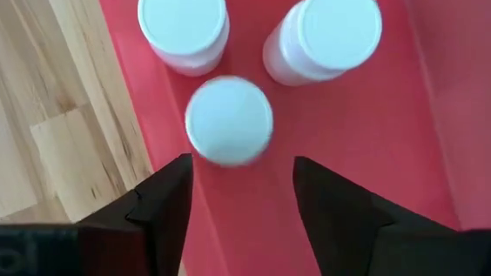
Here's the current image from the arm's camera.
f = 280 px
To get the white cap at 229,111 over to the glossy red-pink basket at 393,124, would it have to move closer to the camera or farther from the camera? farther
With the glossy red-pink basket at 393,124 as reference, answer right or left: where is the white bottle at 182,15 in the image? left
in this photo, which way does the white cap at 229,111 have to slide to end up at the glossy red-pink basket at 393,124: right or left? right
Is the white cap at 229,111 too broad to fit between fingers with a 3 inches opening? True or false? False.
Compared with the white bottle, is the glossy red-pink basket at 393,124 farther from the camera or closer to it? farther
